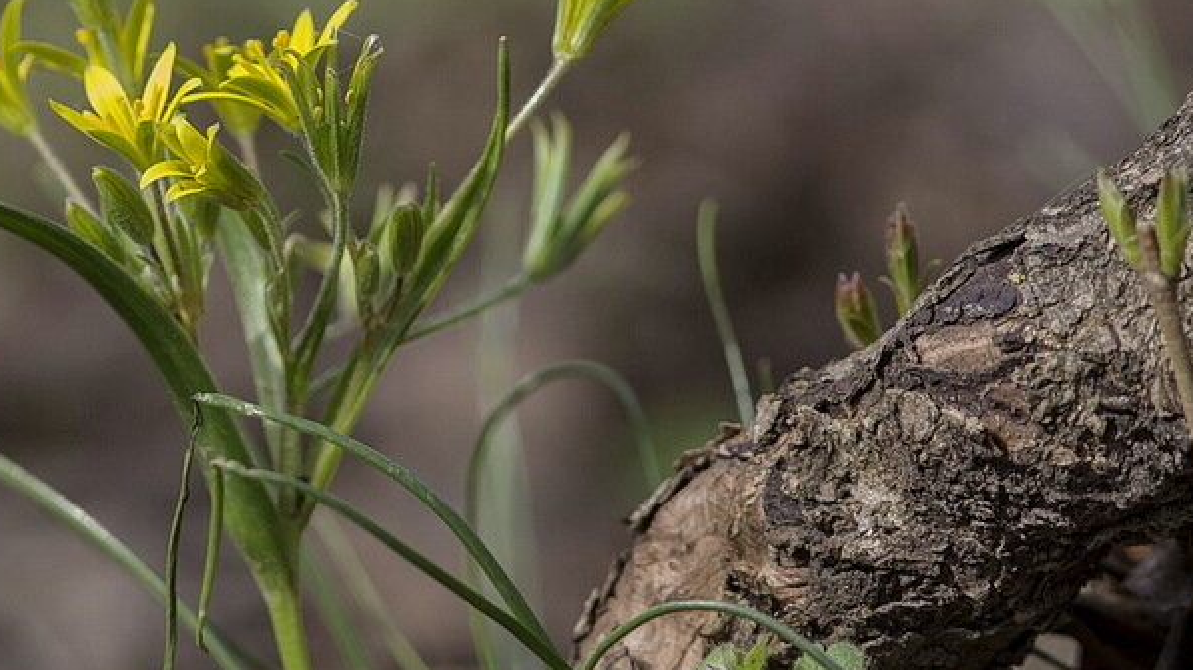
Operator: Give me the width of the yellow flower at (128, 108), please.
Robot: about 1.7 centimetres
Operator: From where this photo was taken, how far away is the small green shoot near root at (1162, 292)?
Robot: about 29.7 centimetres
